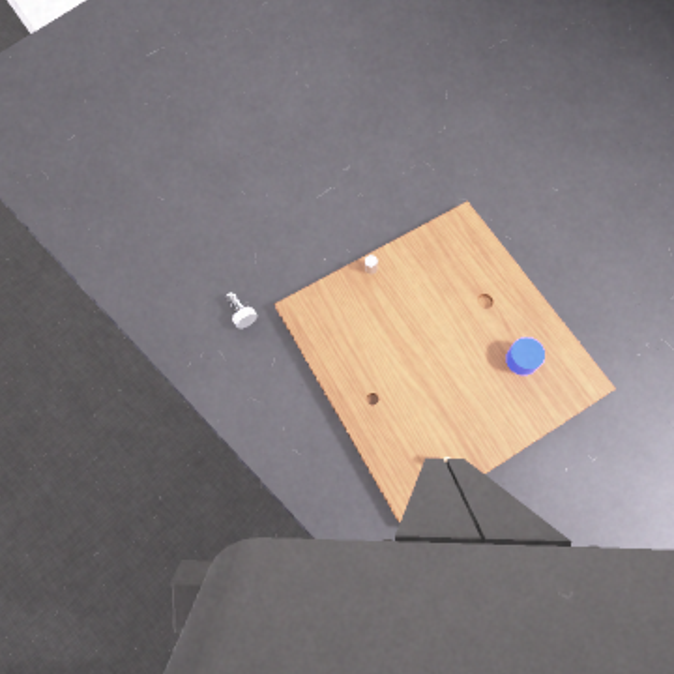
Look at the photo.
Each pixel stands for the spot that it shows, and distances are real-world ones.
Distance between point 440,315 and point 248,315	0.155 m
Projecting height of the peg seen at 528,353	0.017 m
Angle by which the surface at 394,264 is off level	0°
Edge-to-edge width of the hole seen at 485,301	0.013 m
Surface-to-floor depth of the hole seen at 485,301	0.005 m
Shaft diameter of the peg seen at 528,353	0.025 m
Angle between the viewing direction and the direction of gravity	20°
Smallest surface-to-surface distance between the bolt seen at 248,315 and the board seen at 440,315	0.016 m
